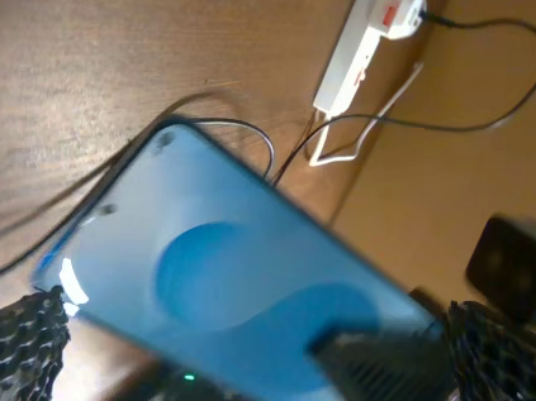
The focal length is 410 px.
Query: Checking alignment with the phone at (195, 266): does the arm go left or right?
Result: Looks like left.
Query: I want to know how far the phone at (195, 266) is from the camera.
Result: 6 inches or so.
